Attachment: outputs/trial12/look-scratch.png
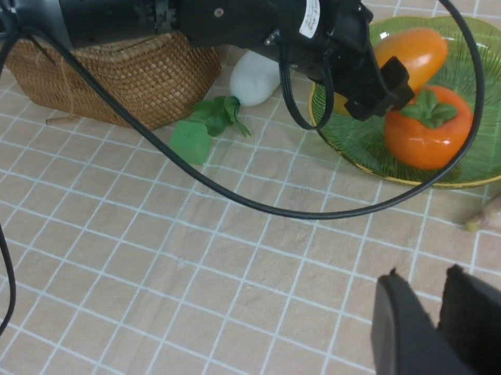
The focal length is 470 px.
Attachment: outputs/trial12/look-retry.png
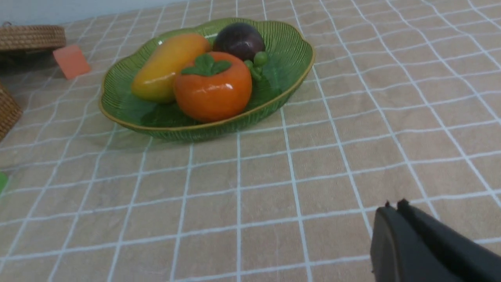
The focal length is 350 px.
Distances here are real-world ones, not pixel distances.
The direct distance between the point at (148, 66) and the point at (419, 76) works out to 0.305 meters.
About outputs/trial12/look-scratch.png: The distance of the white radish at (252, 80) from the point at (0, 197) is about 0.337 meters.
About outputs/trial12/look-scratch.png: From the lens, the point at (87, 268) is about 0.496 meters away.
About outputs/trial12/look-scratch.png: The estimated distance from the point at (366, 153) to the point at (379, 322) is 0.449 meters.
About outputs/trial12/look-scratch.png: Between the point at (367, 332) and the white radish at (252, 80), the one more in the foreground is the point at (367, 332).
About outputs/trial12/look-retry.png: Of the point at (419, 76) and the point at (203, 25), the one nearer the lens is the point at (419, 76).
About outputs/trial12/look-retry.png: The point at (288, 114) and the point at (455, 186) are 0.175 meters apart.
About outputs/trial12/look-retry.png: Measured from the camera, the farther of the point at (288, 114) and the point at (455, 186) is the point at (288, 114).
